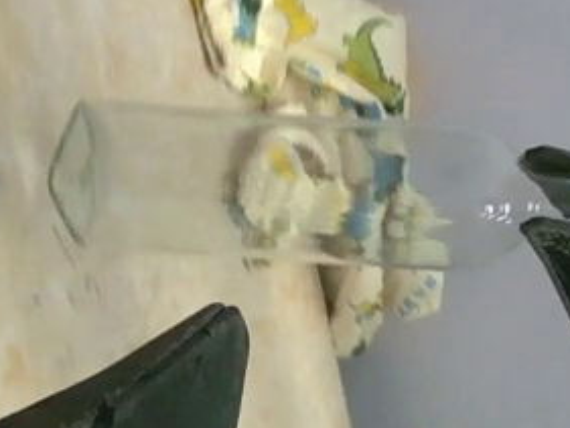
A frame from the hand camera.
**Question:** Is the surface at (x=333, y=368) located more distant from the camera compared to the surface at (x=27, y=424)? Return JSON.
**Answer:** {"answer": true}

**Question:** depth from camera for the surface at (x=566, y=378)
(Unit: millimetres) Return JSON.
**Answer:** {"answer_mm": 834}

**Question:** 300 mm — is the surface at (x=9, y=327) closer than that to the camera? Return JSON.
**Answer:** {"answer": false}

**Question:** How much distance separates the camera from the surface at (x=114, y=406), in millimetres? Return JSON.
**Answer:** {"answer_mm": 103}

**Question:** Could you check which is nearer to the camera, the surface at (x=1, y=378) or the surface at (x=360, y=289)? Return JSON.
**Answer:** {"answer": "surface at (x=1, y=378)"}

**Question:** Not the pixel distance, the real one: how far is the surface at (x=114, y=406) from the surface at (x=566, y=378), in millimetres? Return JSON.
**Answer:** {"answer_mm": 802}

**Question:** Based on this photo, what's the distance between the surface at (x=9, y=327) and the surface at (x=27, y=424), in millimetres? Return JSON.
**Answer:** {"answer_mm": 363}

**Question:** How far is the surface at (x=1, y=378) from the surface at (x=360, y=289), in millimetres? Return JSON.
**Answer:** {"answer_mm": 428}

